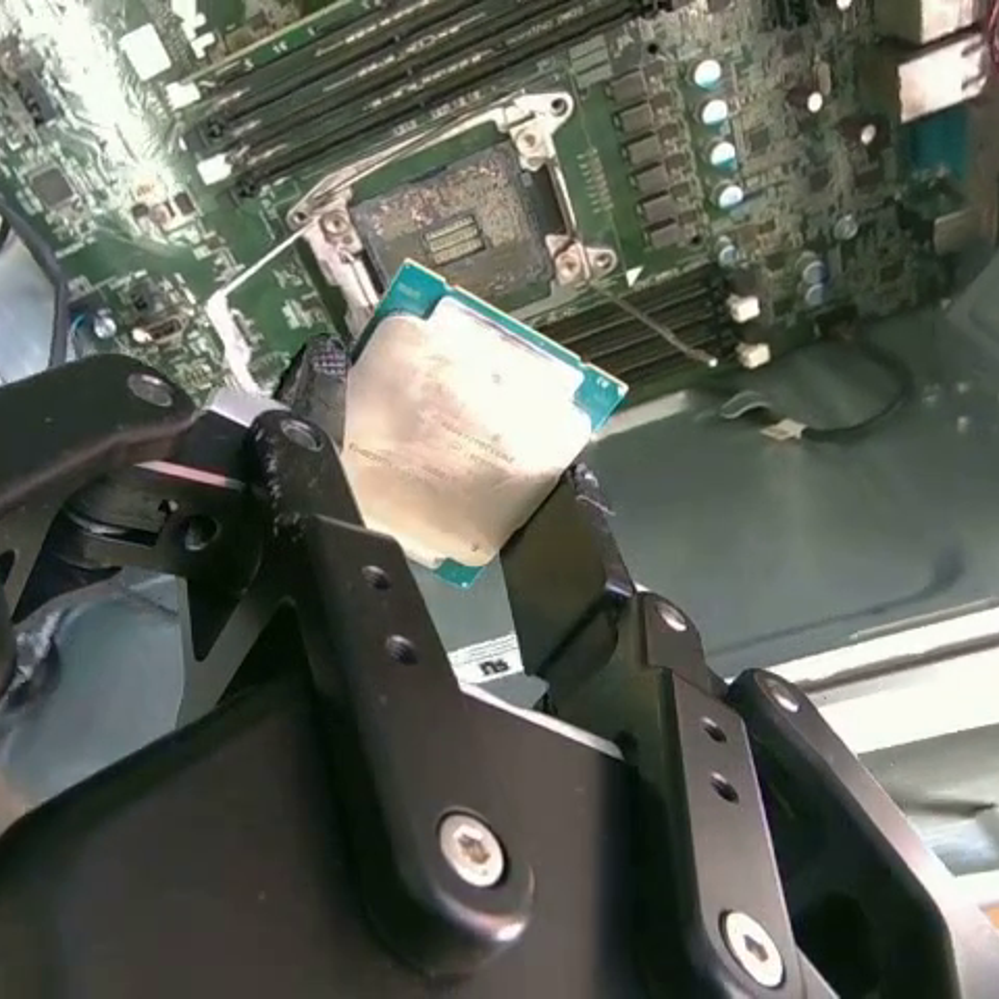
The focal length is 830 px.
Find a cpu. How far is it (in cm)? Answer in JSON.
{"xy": [471, 425], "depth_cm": 14.2}
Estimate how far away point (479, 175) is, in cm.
27.7
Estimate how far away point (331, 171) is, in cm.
28.0
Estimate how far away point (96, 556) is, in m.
0.099
